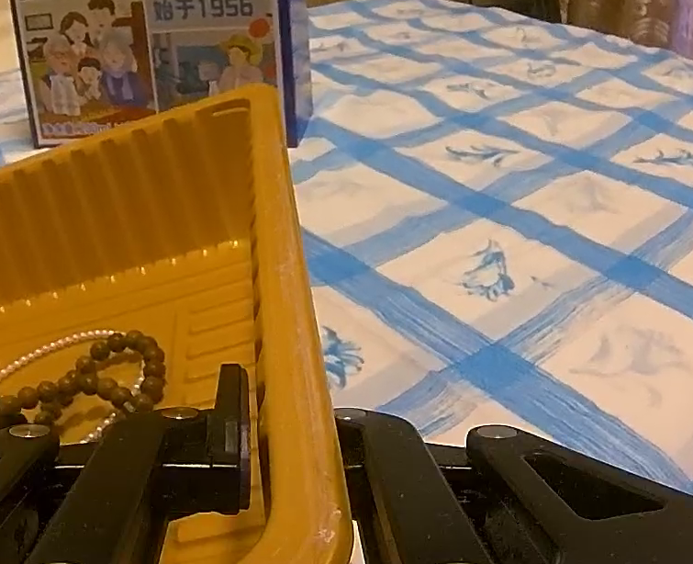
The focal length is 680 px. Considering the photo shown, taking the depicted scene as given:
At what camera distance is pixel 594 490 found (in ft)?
0.244

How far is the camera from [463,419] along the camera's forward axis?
0.861 feet

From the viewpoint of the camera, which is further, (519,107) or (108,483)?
(519,107)

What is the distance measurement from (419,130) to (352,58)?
0.755 ft

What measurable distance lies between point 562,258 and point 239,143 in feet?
0.597

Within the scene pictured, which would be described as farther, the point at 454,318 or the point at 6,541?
the point at 454,318

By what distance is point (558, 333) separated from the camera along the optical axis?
0.306 metres

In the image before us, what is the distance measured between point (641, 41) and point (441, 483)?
1835mm

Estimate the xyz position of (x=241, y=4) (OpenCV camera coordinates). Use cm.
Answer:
(-7.2, -19.7, 45.6)

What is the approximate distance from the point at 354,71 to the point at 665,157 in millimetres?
330

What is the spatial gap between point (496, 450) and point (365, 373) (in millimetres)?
206

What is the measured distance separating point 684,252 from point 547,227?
0.084 meters

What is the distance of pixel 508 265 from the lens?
358mm

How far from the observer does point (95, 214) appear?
319 mm

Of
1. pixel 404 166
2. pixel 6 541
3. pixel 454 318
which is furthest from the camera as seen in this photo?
pixel 404 166

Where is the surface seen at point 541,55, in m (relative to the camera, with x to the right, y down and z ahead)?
(0.227, -0.251, 0.733)

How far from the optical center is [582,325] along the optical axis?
0.311 metres

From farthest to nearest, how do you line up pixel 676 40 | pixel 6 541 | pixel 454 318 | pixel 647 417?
pixel 676 40 > pixel 454 318 > pixel 647 417 > pixel 6 541

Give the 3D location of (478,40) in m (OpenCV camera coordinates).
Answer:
(0.166, -0.287, 0.789)

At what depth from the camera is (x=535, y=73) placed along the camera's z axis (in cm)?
67.0

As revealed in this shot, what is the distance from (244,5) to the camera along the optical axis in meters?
0.457

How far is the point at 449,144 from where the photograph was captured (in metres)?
0.505

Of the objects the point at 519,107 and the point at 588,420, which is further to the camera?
the point at 519,107
